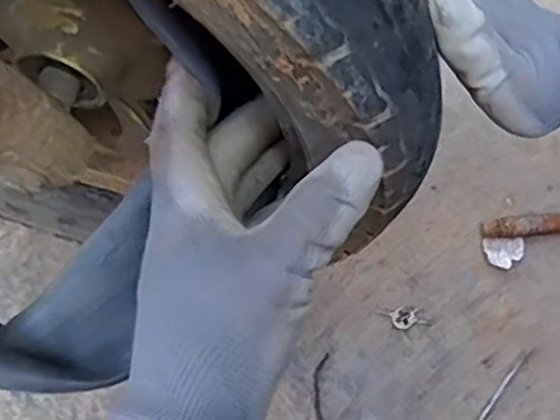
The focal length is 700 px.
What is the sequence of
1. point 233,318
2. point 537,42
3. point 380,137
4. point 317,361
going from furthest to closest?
1. point 317,361
2. point 537,42
3. point 380,137
4. point 233,318

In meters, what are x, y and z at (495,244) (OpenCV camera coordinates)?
(0.185, 0.029, 0.577)

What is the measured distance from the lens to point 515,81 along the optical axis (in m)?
0.322

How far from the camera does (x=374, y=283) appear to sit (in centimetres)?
58.7

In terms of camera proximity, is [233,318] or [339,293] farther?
[339,293]

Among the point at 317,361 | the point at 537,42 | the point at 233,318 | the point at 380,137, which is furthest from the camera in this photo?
the point at 317,361

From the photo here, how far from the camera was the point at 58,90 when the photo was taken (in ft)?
1.195

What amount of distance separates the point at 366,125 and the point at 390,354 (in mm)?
327

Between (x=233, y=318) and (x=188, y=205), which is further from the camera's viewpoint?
(x=188, y=205)

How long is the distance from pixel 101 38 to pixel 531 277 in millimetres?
383

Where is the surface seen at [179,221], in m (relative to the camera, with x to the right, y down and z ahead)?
(-0.037, 0.005, 0.289)

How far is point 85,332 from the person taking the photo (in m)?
0.408

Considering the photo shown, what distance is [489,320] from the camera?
564 mm

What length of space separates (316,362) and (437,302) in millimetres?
112

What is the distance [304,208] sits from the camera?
0.265 metres

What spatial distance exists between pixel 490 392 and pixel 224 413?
0.353m

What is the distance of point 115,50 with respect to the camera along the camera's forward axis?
0.369 m

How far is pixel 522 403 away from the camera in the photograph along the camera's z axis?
540 millimetres

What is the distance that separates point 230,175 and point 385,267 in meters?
0.291

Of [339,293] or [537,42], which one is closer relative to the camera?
[537,42]

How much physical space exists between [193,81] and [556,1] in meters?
0.487

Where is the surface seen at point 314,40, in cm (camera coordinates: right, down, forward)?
(1.4, -5.7, 25.0)

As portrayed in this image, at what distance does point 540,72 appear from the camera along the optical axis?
330mm
